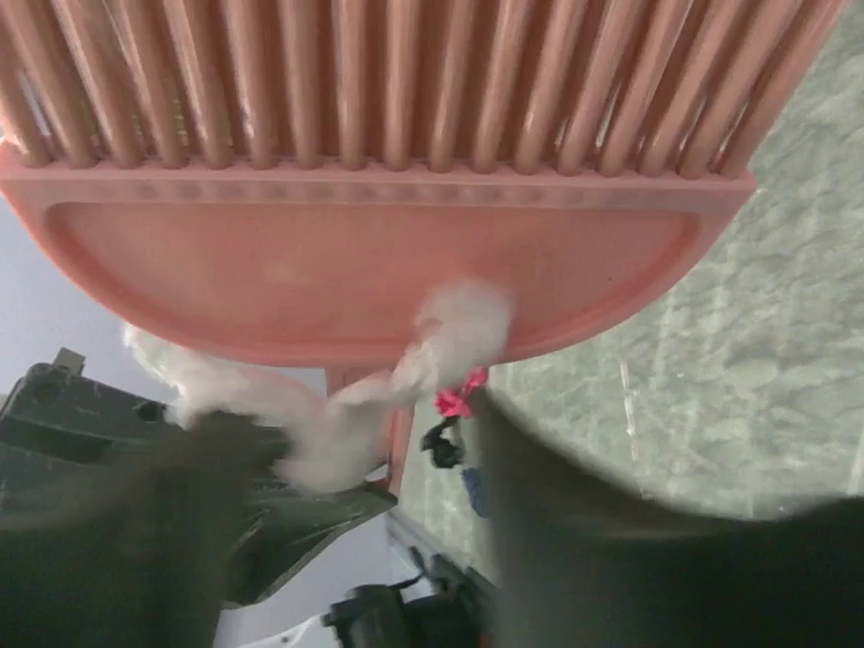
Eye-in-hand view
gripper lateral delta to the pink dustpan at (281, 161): Left by 1 centimeter.
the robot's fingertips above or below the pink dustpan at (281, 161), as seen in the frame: Below.
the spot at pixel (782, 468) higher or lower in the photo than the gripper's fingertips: Lower.
